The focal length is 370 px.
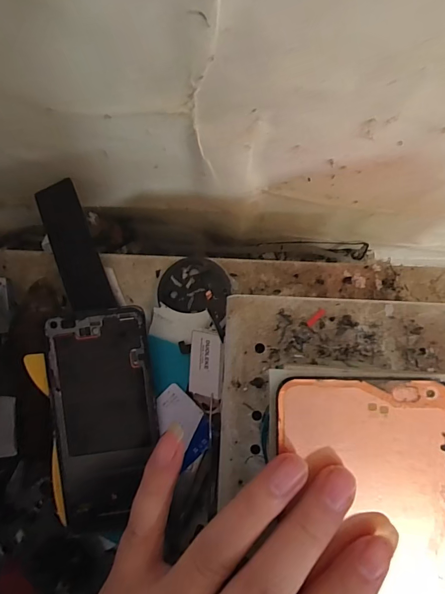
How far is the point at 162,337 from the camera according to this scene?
286 mm

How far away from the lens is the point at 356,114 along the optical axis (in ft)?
0.643

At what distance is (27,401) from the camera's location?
28.4 cm

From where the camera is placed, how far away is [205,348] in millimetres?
272

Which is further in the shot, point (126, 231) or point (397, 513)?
point (126, 231)

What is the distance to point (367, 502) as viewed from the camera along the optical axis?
15.9 centimetres

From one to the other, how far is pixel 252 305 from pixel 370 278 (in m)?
0.117

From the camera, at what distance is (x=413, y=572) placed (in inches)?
6.15

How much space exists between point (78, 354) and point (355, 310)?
0.193 meters

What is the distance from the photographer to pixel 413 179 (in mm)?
269

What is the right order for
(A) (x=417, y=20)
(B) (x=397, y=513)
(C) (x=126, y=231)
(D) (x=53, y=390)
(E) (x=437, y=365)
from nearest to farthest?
(A) (x=417, y=20)
(B) (x=397, y=513)
(E) (x=437, y=365)
(D) (x=53, y=390)
(C) (x=126, y=231)

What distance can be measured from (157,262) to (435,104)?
0.693ft

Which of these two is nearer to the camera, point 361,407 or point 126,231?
point 361,407

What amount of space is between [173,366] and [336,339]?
0.127 m

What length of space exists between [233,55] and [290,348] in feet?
0.487

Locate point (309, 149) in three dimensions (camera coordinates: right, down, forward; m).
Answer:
(0.055, -0.093, 0.236)

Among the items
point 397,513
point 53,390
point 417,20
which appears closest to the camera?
point 417,20

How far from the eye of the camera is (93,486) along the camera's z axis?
0.286 metres

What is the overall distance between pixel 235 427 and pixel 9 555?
0.786ft

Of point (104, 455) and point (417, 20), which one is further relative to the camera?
point (104, 455)

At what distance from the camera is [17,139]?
0.815 feet

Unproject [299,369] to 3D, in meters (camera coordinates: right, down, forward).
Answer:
(0.035, 0.033, 0.168)

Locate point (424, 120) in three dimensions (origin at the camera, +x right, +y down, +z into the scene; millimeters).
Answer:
(106, -93, 196)
